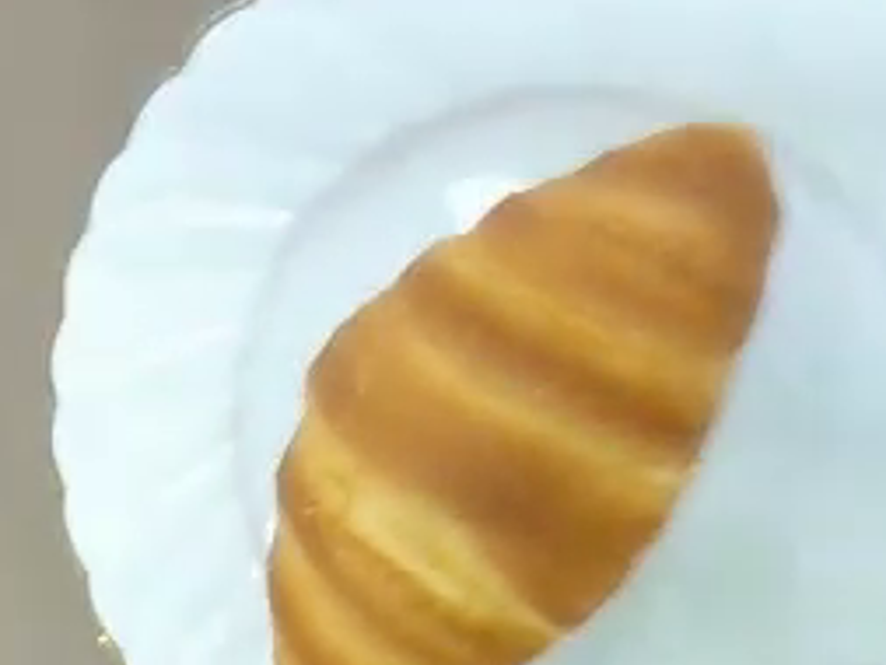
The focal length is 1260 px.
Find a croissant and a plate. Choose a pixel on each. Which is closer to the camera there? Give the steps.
Croissant: at (506, 414), depth ≈ 20.7 cm
Plate: at (880, 596), depth ≈ 24.6 cm
Compare the depths: 20.7 < 24.6
Closer to the camera: croissant
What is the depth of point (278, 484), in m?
0.235
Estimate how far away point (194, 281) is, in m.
0.246
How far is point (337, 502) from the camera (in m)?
0.219
